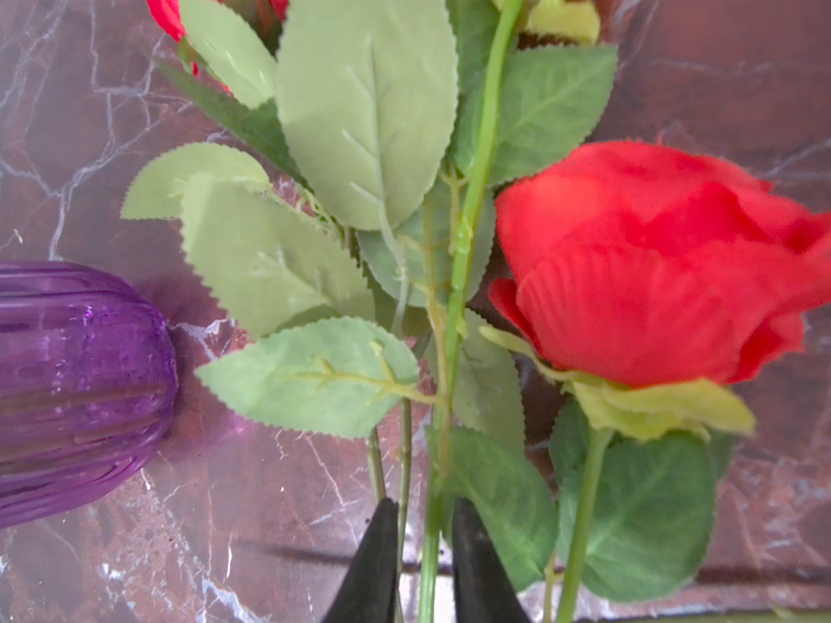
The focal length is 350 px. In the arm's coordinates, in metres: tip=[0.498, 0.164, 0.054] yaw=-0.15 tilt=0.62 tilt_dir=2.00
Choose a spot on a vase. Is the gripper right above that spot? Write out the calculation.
Vase: pixel (43, 378)
Spot straight below the gripper: (424, 503)
Offset right in the picture ≈ -0.141 m
Offset up in the picture ≈ 0.029 m
Picture right, in the arm's axes = (cos(yaw), sin(yaw)) = (cos(-0.15), sin(-0.15)) = (0.989, -0.149)
Picture up, in the arm's axes = (-sin(yaw), cos(yaw)) = (0.149, 0.989)
Move = offset right * picture right + offset up * picture up = -0.141 * (0.989, -0.149) + 0.029 * (0.149, 0.989) = (-0.135, 0.050) m
Goal = tip + move = (0.498, 0.164) + (-0.135, 0.050) = (0.363, 0.214) m
Length of the move = sqrt((-0.135)^2 + 0.050^2) = 0.144 m
Lined up (within 0.02 m)? 0.144 >= 0.02, so no
